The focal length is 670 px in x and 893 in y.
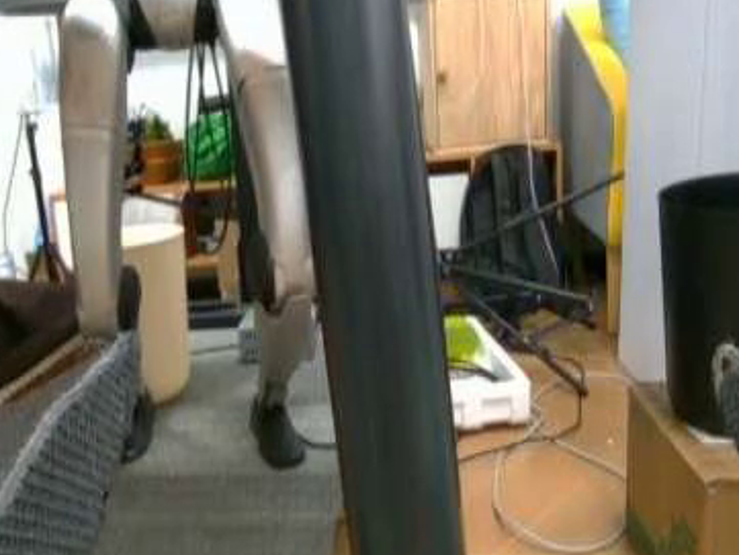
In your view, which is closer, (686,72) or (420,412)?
(420,412)

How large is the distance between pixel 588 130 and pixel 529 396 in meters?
0.697

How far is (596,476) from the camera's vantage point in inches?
50.20

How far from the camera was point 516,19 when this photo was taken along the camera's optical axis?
2.155 meters

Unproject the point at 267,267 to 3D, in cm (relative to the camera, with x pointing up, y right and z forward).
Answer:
(1.2, -15.4, 100.2)

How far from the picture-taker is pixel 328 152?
25.9 centimetres

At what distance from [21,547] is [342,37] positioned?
206 millimetres

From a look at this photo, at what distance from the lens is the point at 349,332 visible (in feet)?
0.871

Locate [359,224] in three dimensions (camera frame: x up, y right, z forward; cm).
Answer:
(1.6, -0.4, 25.9)

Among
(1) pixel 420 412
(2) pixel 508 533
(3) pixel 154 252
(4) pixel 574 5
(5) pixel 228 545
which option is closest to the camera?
(1) pixel 420 412

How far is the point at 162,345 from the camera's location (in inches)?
54.05

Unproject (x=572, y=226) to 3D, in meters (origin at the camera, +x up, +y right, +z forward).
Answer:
(0.123, 0.652, 2.166)

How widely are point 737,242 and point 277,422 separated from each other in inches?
29.78

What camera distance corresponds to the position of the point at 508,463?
4.404 ft

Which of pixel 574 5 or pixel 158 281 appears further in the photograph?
pixel 574 5

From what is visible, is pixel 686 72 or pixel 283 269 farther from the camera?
pixel 686 72

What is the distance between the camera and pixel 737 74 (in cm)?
113.1

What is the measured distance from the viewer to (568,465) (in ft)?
4.310

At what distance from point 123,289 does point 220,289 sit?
3.817 feet

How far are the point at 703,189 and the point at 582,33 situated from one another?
3.866 ft

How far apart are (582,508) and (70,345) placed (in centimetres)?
92.3

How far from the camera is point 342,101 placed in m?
0.257

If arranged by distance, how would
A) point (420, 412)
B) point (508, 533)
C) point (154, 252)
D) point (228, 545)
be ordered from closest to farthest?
point (420, 412) < point (228, 545) < point (508, 533) < point (154, 252)
